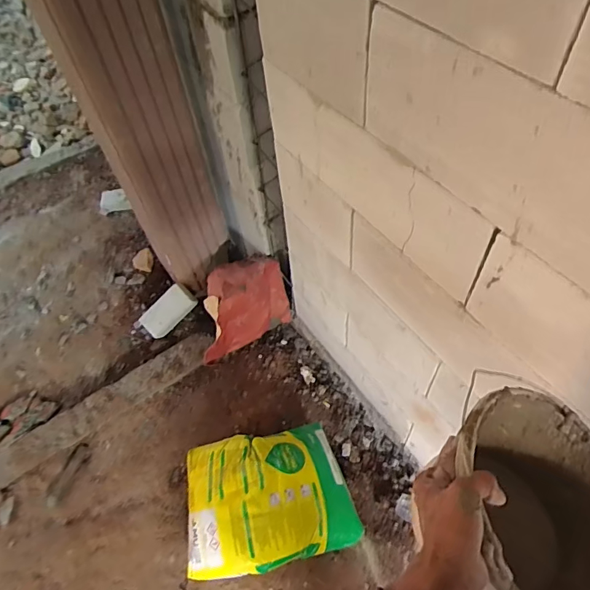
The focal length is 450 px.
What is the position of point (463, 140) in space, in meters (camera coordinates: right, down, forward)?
(0.218, -0.200, 0.587)

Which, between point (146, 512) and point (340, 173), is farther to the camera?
point (146, 512)

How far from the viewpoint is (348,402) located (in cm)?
162.3

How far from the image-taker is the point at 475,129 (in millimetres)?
560

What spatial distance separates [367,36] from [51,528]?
1.608 meters

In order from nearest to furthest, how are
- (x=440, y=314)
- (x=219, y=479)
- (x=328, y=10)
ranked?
(x=328, y=10)
(x=440, y=314)
(x=219, y=479)

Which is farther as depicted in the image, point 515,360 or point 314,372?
point 314,372

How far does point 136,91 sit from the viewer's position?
1.176 m

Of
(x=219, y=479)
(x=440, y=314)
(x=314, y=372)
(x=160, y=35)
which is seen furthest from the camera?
(x=314, y=372)

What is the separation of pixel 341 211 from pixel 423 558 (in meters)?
0.722

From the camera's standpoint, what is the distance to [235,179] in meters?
1.528

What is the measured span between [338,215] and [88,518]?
1.216 metres

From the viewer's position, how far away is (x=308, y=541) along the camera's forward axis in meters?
1.238

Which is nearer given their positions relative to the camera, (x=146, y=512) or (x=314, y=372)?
(x=146, y=512)

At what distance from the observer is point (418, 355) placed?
1049 mm

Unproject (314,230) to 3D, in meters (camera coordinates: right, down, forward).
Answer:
(0.051, -0.169, 1.196)

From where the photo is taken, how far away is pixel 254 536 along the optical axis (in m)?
1.228

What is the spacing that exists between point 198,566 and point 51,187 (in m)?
2.033

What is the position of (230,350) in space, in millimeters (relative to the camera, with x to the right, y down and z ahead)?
(-244, 207, 1709)

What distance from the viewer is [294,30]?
0.787 meters

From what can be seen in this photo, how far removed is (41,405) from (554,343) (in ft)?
5.461

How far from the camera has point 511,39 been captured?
18.27 inches

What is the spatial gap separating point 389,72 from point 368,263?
1.477ft
